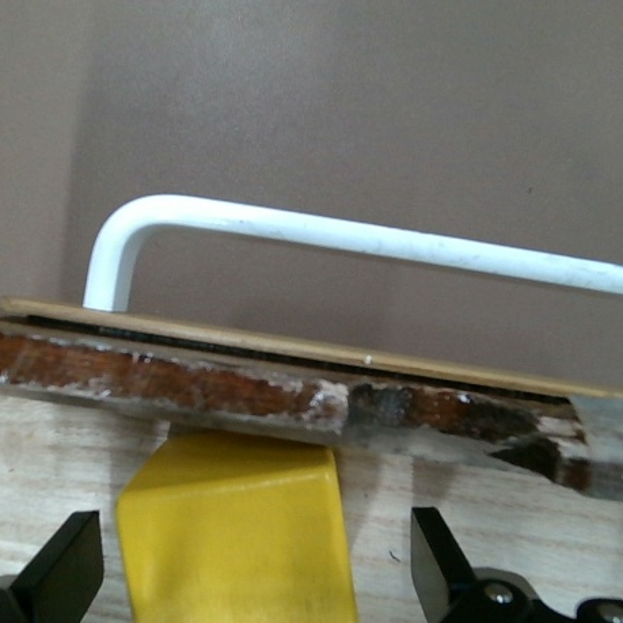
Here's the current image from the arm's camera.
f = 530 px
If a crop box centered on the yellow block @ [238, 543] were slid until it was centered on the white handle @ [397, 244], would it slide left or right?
right
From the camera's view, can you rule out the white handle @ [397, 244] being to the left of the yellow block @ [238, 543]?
yes
